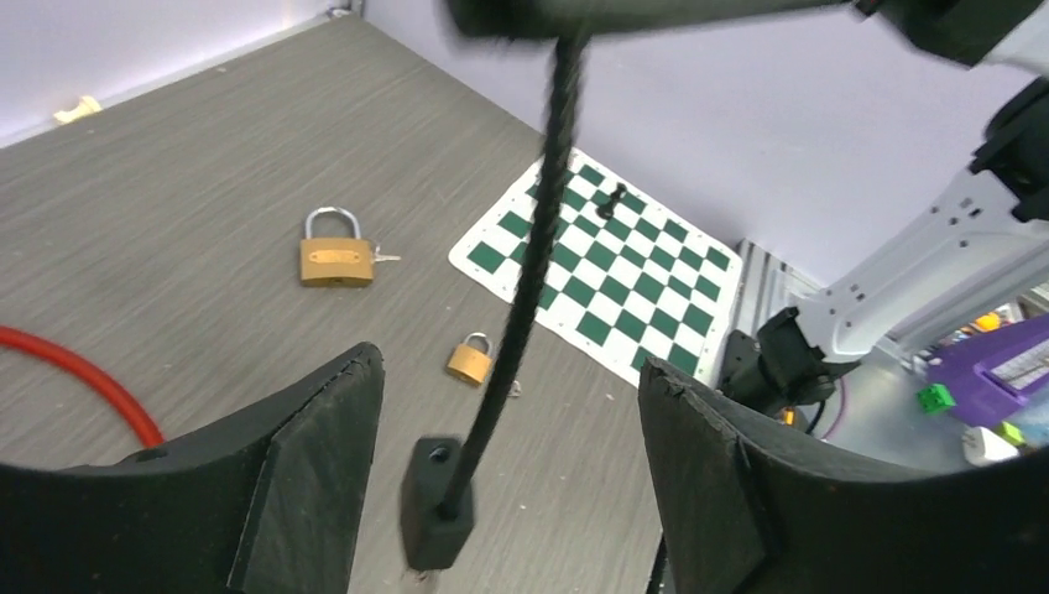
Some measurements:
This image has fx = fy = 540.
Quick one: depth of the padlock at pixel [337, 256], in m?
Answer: 0.529 metres
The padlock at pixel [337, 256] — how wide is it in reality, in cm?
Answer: 6.6 centimetres
